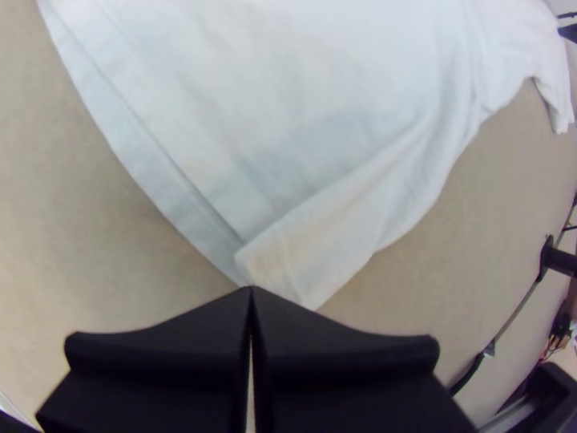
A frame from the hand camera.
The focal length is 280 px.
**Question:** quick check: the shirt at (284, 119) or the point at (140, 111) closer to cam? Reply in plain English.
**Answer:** The point at (140, 111) is closer.

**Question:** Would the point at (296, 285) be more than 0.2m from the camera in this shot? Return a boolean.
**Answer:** False

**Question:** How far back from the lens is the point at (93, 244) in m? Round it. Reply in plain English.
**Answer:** I'd say 0.11m.

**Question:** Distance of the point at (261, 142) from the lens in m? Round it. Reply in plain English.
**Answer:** Roughly 0.13m.

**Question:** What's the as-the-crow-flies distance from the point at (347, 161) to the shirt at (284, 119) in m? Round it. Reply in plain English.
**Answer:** approx 0.04m

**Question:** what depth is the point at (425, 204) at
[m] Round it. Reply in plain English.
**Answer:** Approximately 0.16m.

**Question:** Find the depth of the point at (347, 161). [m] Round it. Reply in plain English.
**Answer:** About 0.14m.

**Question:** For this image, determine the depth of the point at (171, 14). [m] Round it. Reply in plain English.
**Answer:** Maybe 0.10m.

